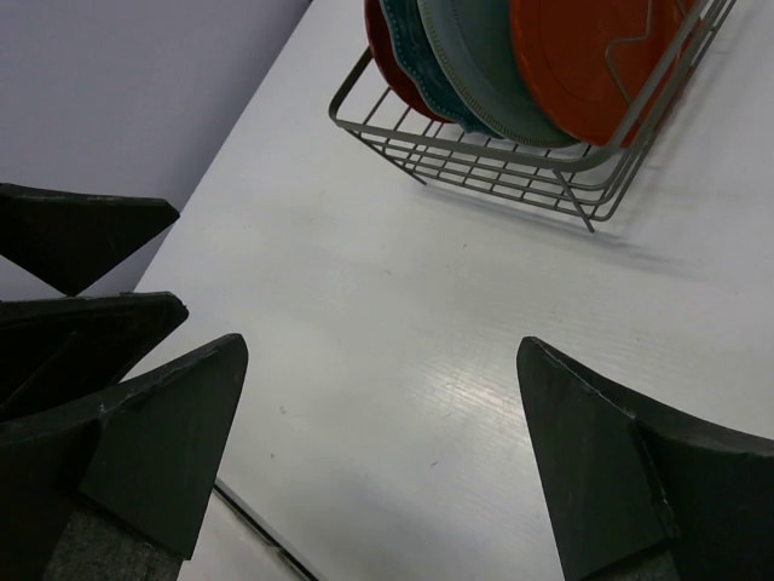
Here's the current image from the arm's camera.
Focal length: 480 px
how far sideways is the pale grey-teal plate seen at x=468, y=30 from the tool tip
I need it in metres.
0.049 m right

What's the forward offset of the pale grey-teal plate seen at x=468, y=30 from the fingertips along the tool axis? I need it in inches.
9.2 in

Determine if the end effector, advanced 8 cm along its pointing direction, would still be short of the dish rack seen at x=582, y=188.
yes

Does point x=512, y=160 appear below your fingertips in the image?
no

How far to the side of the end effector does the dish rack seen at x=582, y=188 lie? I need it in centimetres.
12.5 cm right

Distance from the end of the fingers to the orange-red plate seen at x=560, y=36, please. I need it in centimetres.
26.0 cm

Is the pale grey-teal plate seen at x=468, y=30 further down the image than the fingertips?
no

